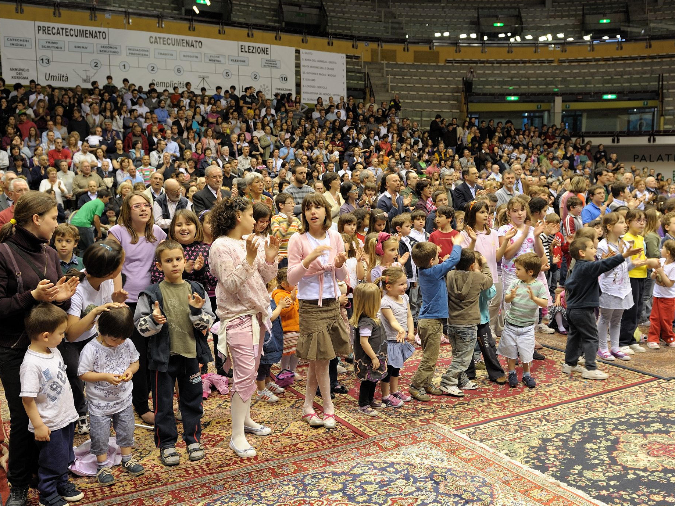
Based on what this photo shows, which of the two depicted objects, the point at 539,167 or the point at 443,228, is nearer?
the point at 443,228

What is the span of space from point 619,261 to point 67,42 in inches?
580

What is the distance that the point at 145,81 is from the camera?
16920 mm

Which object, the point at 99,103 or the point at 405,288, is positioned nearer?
the point at 405,288

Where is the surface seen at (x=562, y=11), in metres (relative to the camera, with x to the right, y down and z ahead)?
(9.60, -10.28, 26.32)

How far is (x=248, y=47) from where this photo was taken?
1840cm

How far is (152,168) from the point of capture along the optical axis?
11.8 m

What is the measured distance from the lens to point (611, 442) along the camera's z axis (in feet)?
13.9

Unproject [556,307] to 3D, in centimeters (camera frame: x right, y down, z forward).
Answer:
(266, 66, 741)

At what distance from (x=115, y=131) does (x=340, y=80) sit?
9.03 meters

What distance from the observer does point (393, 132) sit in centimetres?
1880

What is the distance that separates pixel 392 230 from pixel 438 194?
6.48 feet

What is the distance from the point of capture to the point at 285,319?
18.0ft

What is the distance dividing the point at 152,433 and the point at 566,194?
5916mm

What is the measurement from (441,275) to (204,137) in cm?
1052

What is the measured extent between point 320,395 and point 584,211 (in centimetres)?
406

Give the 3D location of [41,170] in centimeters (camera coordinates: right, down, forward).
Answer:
(-520, -145, 1098)

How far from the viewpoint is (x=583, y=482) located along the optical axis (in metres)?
3.68

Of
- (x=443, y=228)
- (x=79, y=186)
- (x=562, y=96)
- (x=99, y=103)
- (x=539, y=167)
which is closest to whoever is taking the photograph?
(x=443, y=228)

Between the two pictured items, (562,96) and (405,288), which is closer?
(405,288)

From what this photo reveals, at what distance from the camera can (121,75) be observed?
1651 centimetres

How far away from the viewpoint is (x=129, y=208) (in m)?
4.61

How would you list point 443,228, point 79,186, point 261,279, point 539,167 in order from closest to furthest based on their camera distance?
point 261,279
point 443,228
point 79,186
point 539,167
